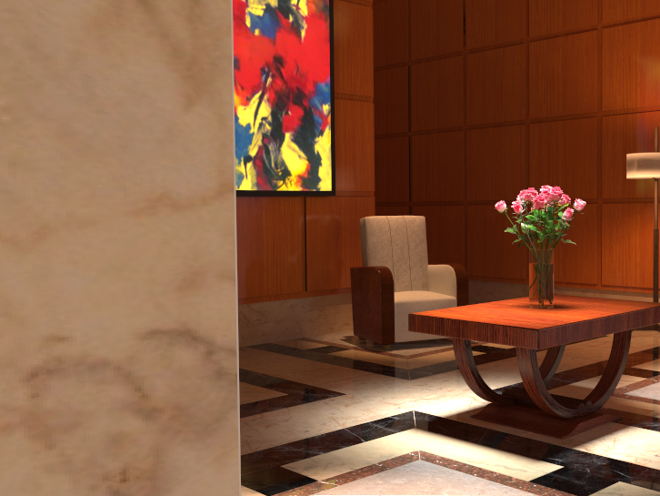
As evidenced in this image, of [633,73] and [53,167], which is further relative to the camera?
[633,73]

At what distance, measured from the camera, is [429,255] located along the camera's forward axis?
9032 mm

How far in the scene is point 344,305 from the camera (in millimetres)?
6736

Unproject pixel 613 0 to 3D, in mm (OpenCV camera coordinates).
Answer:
(2568, -2242, 7215)

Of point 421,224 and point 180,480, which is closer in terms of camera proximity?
point 180,480

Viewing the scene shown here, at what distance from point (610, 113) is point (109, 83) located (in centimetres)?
762

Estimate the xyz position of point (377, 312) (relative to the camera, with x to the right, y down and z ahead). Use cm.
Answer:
(35, 47, 584)

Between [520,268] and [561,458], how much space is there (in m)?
4.97

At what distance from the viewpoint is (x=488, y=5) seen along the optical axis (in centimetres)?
827

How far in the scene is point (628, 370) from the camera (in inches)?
196

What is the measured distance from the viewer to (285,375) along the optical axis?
5013 mm

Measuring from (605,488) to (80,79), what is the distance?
9.96 feet

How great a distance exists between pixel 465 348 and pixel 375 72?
6369mm

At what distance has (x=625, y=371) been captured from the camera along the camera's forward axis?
4.94 m

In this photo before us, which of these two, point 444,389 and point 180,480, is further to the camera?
point 444,389

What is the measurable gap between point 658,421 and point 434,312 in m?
1.19

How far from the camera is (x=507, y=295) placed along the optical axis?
831 cm

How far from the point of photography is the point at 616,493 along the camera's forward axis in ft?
9.41

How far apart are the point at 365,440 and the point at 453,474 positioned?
58 cm

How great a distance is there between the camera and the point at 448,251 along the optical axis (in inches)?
347

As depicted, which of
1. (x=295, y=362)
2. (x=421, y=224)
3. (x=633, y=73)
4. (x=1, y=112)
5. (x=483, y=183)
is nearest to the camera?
(x=1, y=112)

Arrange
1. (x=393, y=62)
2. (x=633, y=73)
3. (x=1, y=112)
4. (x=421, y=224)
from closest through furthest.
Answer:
(x=1, y=112) → (x=421, y=224) → (x=633, y=73) → (x=393, y=62)

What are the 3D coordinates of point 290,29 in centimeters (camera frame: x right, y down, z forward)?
(-30, -167, 615)
